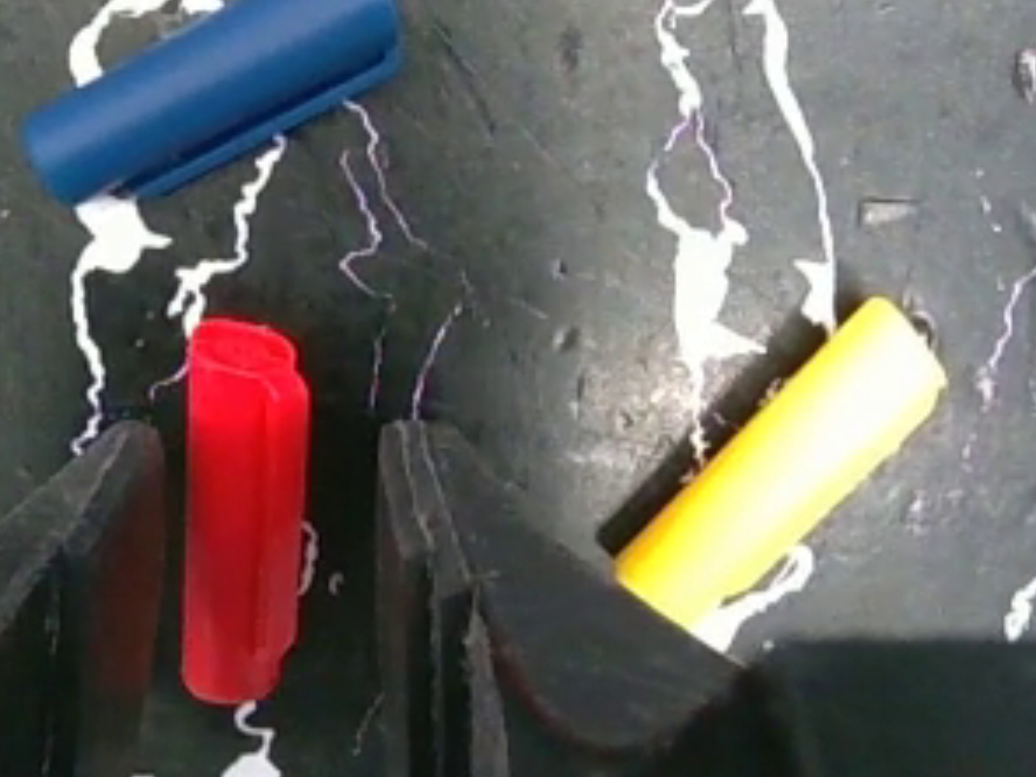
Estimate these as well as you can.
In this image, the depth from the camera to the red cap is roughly fourteen centimetres.
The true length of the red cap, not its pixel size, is four centimetres.
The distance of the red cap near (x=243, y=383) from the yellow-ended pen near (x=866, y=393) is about six centimetres.
